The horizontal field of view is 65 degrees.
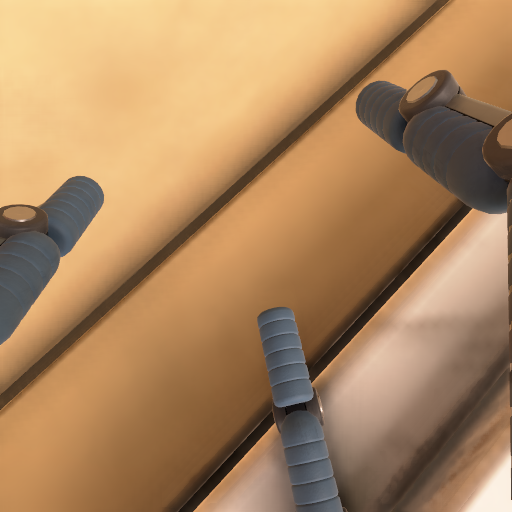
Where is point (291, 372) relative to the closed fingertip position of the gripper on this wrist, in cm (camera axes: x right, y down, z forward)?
(1.6, 5.6, -1.5)

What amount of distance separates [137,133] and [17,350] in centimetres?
16.2

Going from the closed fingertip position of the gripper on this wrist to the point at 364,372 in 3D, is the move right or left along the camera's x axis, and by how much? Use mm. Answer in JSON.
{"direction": "right", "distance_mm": 48}

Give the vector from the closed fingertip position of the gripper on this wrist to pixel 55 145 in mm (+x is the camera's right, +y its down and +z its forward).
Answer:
(-87, -37, 10)

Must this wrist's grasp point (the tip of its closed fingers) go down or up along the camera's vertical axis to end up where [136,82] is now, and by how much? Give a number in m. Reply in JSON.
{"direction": "up", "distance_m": 0.069}

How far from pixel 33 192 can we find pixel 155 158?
0.069 metres

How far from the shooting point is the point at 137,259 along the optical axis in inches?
11.29

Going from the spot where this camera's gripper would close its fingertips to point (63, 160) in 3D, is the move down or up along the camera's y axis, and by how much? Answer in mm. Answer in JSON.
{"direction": "up", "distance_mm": 33}

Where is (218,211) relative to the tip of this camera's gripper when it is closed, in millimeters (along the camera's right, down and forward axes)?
(-26, -22, 131)

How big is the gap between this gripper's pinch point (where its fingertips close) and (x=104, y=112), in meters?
0.089

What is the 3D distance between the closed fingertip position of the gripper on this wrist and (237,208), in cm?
12.9

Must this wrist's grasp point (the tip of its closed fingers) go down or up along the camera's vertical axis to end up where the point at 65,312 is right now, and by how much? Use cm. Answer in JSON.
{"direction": "down", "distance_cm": 5.0}

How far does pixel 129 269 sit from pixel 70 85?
0.149 metres

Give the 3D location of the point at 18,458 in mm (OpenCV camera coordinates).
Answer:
(-147, 126, 247)

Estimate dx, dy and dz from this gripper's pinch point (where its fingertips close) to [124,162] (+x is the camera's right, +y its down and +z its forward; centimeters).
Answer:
(-6.8, -3.9, 4.7)

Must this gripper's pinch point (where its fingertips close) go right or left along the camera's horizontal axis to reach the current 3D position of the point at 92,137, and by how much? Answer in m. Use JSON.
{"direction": "left", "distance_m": 0.075}

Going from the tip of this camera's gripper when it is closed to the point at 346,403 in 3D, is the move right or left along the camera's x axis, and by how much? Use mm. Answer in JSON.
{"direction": "right", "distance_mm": 40}

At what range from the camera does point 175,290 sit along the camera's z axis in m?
0.275

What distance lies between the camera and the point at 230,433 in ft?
0.784

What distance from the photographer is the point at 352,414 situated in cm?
16.1
